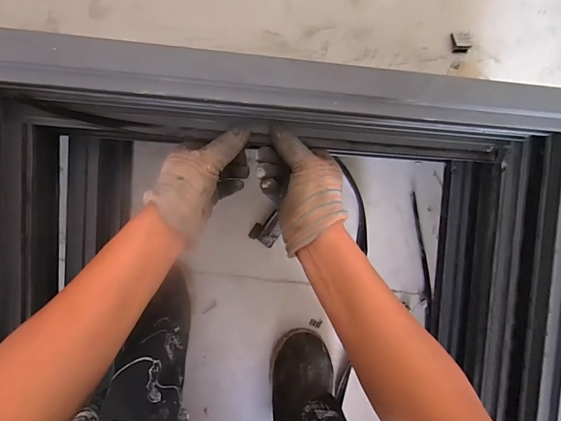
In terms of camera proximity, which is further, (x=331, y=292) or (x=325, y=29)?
(x=325, y=29)

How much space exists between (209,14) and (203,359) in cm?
51.1

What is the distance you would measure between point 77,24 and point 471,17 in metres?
0.60

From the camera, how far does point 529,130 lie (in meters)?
0.38

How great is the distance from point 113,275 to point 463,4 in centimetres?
65.4

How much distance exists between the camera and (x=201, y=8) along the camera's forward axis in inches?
19.63

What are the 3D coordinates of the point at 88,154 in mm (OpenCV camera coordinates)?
(-238, -68, 414)

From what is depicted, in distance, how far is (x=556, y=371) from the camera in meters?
0.36

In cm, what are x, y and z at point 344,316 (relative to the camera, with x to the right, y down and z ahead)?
(5.8, 9.8, 31.5)

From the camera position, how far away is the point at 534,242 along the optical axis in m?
0.39

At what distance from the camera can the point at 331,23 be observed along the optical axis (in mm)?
551

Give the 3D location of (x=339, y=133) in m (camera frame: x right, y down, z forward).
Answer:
(0.061, -0.080, 0.373)

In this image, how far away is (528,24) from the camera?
613mm

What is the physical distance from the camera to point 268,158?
36.0 cm

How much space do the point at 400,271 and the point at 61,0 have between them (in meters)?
0.64

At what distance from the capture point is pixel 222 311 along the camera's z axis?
0.52 m

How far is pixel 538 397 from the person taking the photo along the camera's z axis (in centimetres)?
37.0

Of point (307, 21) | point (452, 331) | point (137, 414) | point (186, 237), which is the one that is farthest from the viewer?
point (307, 21)

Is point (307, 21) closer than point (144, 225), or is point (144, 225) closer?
point (144, 225)

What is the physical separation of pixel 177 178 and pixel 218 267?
0.761 feet

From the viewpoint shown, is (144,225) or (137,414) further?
(144,225)

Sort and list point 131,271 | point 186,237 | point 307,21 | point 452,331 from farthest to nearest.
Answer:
point 307,21
point 452,331
point 186,237
point 131,271

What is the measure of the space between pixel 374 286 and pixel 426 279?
0.31 meters
